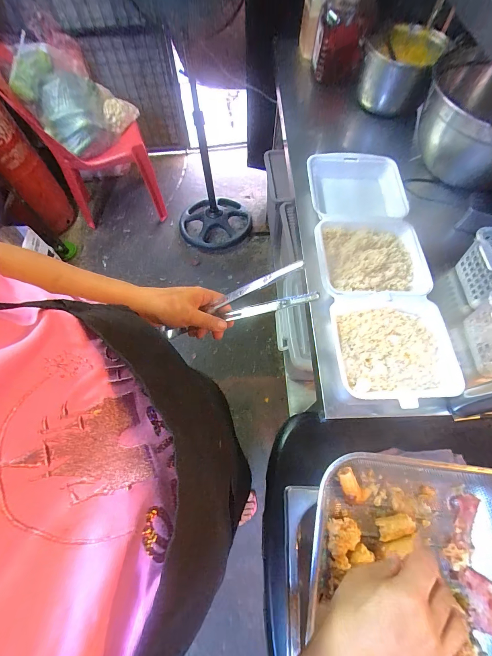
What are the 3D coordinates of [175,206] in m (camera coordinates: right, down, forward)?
(-0.369, -0.637, 1.507)

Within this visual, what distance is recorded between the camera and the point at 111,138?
1351 mm

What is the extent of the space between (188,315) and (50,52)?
67.52 inches

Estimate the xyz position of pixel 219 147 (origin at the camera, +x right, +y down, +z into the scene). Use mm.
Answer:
(-166, -1135, 1804)

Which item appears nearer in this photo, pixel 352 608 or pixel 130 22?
pixel 352 608

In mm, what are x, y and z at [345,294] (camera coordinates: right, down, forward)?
(171, -58, 494)

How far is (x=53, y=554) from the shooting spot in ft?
0.475

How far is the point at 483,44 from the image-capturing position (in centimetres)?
53.9

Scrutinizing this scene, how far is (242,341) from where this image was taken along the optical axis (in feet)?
4.198

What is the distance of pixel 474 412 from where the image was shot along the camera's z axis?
0.415m

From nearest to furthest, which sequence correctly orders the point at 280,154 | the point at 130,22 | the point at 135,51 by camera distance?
the point at 280,154, the point at 130,22, the point at 135,51

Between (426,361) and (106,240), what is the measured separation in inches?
65.16

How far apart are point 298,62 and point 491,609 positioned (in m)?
1.312

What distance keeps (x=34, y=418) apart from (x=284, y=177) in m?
1.238

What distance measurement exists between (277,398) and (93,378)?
103.6 cm

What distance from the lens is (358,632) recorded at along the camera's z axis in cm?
23.1

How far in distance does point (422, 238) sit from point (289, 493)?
1.959 ft

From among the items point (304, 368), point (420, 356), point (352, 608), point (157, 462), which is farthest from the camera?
point (304, 368)

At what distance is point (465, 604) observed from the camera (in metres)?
0.350

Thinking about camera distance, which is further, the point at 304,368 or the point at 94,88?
the point at 94,88

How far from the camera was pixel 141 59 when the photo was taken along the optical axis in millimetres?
1428

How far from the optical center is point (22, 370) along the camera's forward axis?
17.5 centimetres

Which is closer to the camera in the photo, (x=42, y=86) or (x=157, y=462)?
(x=157, y=462)
